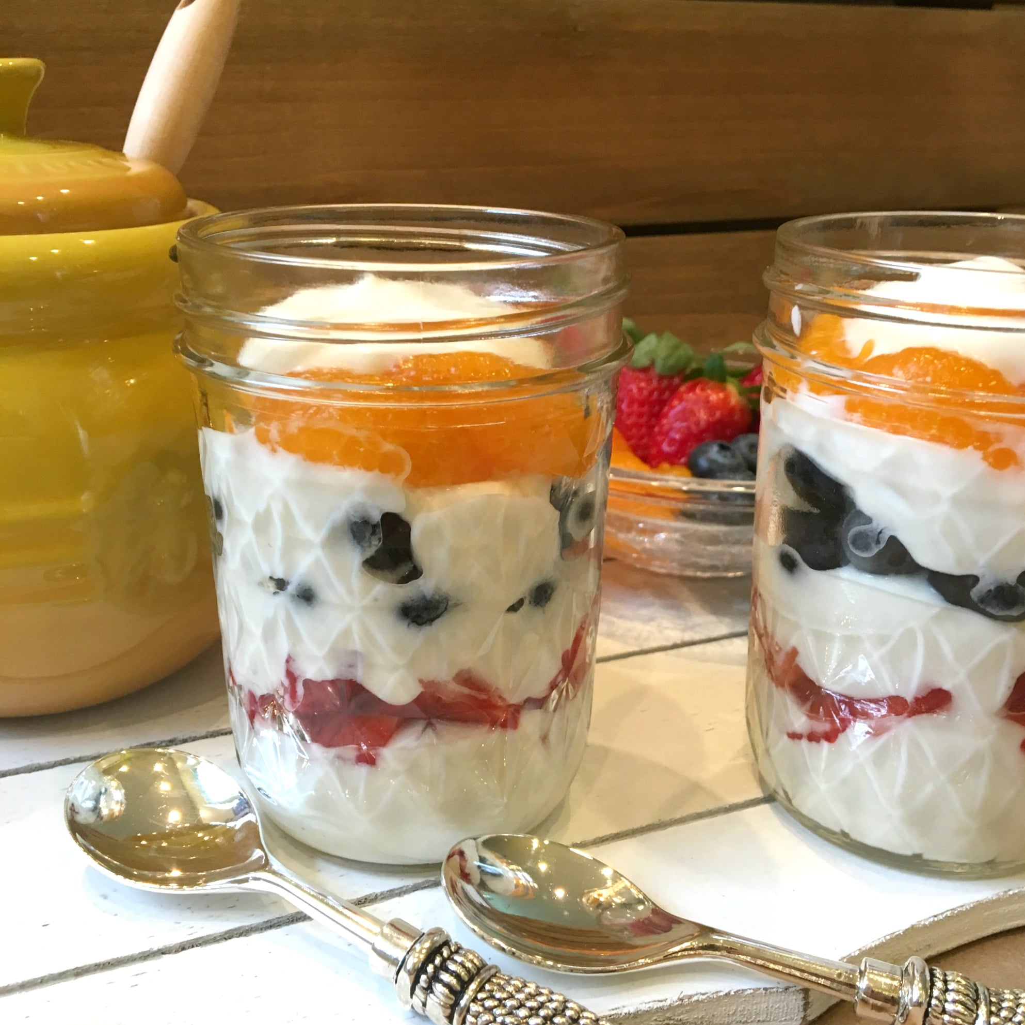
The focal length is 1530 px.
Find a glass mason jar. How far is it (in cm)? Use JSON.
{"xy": [404, 509], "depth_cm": 24.0}
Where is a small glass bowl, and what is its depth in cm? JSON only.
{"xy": [681, 523], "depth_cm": 36.7}
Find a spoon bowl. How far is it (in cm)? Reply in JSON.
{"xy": [561, 907], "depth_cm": 25.5}
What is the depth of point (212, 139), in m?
0.387
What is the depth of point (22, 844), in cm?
27.4
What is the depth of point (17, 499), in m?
0.283
